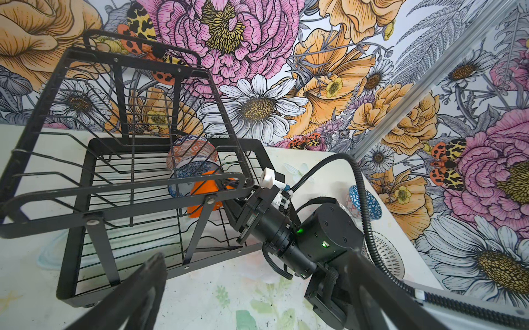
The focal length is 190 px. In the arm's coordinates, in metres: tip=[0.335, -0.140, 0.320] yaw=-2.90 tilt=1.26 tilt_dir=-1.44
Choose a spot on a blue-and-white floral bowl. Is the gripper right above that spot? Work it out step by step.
Blue-and-white floral bowl: pixel (194, 168)
Where the gripper would land: (193, 324)
Gap right in the picture ≈ -0.063 m
Gap up in the picture ≈ 0.222 m
Picture right, in the arm's axes = (cos(yaw), sin(yaw)) = (cos(-2.90), sin(-2.90)) = (-0.971, -0.239)
Picture up, in the arm's axes = (-sin(yaw), cos(yaw)) = (0.239, -0.971)
Move = gap right × picture right + gap up × picture up = -0.063 × (-0.971, -0.239) + 0.222 × (0.239, -0.971) = (0.114, -0.201) m
Goal = tip + move = (0.335, -0.140) + (0.114, -0.201) = (0.449, -0.341) m
Length of the move = √(0.114² + (-0.201)²) = 0.231 m
Lined up (within 0.02 m)? 0.231 ≥ 0.02, so no
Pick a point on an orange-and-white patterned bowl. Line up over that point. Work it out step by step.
Orange-and-white patterned bowl: pixel (191, 151)
Where the gripper would land: (193, 324)
Gap right in the picture ≈ -0.079 m
Gap up in the picture ≈ 0.261 m
Picture right, in the arm's axes = (cos(yaw), sin(yaw)) = (cos(-2.90), sin(-2.90)) = (-0.971, -0.239)
Picture up, in the arm's axes = (-sin(yaw), cos(yaw)) = (0.239, -0.971)
Move = gap right × picture right + gap up × picture up = -0.079 × (-0.971, -0.239) + 0.261 × (0.239, -0.971) = (0.139, -0.235) m
Goal = tip + move = (0.335, -0.140) + (0.139, -0.235) = (0.474, -0.375) m
Length of the move = √(0.139² + (-0.235)²) = 0.273 m
Lined up before moving (within 0.02 m)? 0.273 ≥ 0.02, so no
